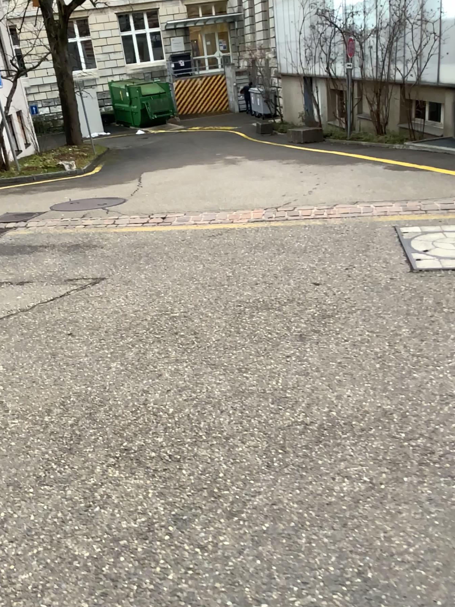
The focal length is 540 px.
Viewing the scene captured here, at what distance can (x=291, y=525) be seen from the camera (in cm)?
188

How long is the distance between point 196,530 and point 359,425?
87cm

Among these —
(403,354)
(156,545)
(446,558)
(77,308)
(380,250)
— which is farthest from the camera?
(380,250)

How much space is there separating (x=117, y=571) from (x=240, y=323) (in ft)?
5.97

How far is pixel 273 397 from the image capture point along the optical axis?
8.55 ft

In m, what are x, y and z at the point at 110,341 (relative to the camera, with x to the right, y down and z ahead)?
(-0.71, 0.23, 3.27)

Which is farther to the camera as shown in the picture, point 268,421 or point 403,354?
point 403,354

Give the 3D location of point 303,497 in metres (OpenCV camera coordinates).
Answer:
(0.28, 0.72, 2.00)

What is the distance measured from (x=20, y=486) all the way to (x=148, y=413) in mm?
638

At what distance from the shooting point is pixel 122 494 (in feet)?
6.84

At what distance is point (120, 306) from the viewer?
3.76 m

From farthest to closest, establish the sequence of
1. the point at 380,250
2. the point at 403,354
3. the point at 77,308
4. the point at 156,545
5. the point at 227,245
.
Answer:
the point at 227,245 > the point at 380,250 > the point at 77,308 > the point at 403,354 > the point at 156,545

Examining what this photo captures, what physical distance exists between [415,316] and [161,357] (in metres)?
1.55

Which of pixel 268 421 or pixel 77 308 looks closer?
pixel 268 421

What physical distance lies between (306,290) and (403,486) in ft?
6.29

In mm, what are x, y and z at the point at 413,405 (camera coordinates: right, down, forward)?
(850, 467, 2467)

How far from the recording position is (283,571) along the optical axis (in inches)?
67.6

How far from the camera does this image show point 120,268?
451 centimetres

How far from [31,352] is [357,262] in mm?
2465

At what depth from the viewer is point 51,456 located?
2.33 m

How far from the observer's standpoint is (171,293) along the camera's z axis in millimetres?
3909

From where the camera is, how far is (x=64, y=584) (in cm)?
174

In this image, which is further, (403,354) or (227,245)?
(227,245)
